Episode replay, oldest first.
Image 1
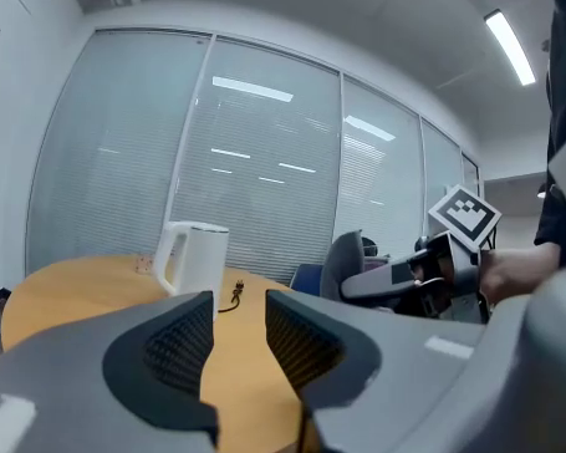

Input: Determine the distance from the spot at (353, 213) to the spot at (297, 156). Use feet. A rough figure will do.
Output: 2 feet
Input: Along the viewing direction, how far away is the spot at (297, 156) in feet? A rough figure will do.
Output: 4 feet
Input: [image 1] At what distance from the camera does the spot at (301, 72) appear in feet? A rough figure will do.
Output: 4 feet
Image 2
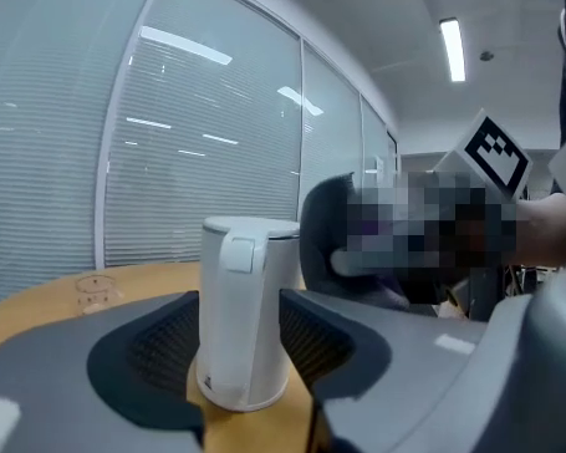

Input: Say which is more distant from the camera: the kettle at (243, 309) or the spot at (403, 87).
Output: the spot at (403, 87)
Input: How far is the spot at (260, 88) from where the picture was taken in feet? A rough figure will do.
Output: 3 feet
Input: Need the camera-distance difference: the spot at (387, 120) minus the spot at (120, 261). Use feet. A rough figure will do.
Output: 7 feet
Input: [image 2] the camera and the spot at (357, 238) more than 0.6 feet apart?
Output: no
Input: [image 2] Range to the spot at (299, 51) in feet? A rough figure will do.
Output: 4 feet
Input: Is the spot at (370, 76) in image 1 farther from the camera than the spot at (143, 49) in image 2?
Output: yes
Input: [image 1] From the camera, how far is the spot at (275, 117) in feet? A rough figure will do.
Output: 4 feet
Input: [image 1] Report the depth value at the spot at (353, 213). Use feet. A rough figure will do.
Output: 5 feet
